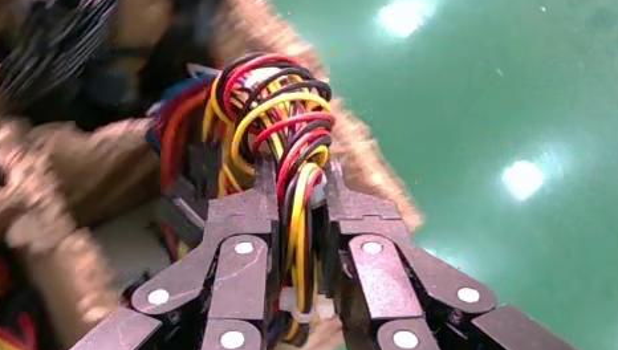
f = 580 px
Is the spot at x=76, y=281 more remote from the camera than the spot at x=97, y=77? Answer yes or no. -> no
closest to cam between the spot at x=178, y=78 and the spot at x=253, y=219? -> spot at x=253, y=219
distance from camera to the spot at x=142, y=227? Report lengths in millimeters. Digits only. -> 257
Distance of the spot at x=134, y=196 from the lens? Report lengths in millimeters. Digits only. -> 243
The spot at x=76, y=281 to the spot at x=12, y=239, how far? Report lengths in millimeters. Digits only. -> 24
Is the spot at x=12, y=239 less than 80 mm out from the lens? Answer yes or no. -> no
